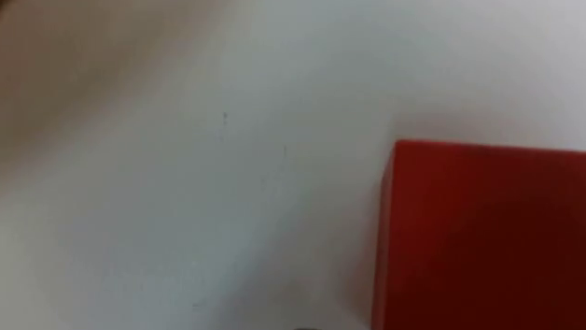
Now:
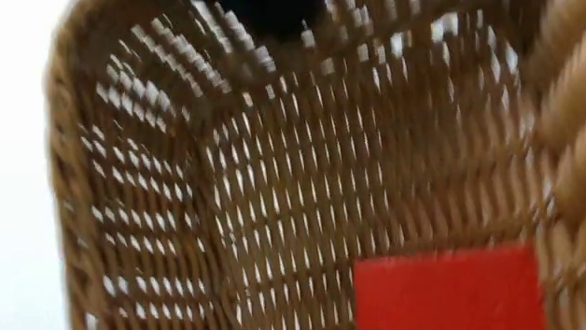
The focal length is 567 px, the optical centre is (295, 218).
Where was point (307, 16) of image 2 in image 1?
out of view
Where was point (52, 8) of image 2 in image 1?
out of view
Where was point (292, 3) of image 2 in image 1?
out of view
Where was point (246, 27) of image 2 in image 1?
out of view
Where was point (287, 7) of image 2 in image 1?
out of view
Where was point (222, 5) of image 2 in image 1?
out of view
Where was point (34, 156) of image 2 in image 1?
out of view
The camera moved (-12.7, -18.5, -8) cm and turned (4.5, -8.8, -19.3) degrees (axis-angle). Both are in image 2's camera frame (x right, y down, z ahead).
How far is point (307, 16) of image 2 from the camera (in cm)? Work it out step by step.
Same point in image 1: out of view, so can't triangulate
Depth ≈ 22.2 cm
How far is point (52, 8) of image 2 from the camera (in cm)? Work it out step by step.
Same point in image 1: out of view, so can't triangulate
Depth ≈ 40.6 cm
